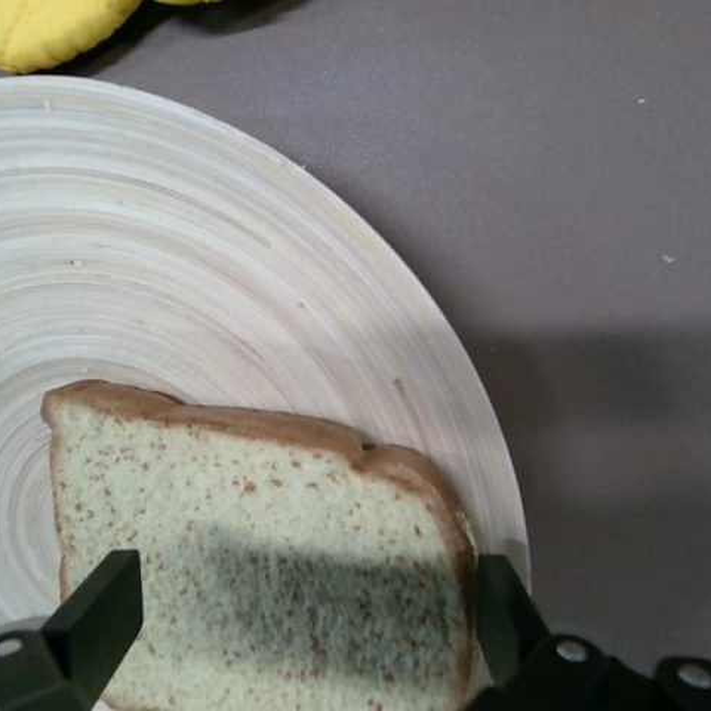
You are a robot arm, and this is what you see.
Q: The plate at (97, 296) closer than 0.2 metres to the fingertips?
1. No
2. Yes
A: 2
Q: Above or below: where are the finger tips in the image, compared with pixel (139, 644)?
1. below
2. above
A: 2
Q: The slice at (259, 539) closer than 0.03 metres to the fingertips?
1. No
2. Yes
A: 2
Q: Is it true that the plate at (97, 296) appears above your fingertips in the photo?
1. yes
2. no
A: 1
